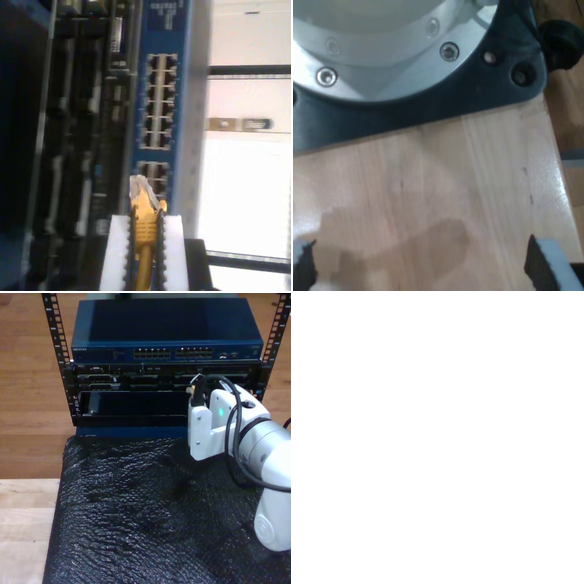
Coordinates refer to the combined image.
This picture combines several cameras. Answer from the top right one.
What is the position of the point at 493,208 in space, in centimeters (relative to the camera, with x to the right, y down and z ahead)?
(2.7, 3.0, 17.8)

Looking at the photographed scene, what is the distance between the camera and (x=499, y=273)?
0.579ft

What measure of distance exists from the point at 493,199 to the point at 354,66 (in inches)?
3.60

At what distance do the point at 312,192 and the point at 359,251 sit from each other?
3.5 cm

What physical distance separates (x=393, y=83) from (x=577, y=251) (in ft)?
0.388

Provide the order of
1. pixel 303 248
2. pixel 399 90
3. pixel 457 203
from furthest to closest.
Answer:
pixel 457 203, pixel 399 90, pixel 303 248

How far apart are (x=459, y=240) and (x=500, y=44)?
92 mm

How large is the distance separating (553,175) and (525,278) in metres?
0.051

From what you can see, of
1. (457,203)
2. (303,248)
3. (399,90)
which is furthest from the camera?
(457,203)

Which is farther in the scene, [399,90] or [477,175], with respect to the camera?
[477,175]

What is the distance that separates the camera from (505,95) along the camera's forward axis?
17.7cm

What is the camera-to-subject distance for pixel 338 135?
16.7cm

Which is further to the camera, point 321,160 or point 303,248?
point 321,160

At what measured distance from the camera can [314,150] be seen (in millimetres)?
171

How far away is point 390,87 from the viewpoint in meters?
0.154

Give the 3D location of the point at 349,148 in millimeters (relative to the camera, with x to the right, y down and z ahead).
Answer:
(-42, 1, 172)

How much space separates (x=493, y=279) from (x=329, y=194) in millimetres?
87

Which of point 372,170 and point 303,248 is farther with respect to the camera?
point 372,170

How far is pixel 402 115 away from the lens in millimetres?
157

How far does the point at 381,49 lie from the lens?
111mm

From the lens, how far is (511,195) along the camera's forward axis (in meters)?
0.179

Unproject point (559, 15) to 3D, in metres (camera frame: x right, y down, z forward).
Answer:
(0.333, -0.358, 1.038)

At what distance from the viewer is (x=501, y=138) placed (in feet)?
0.593
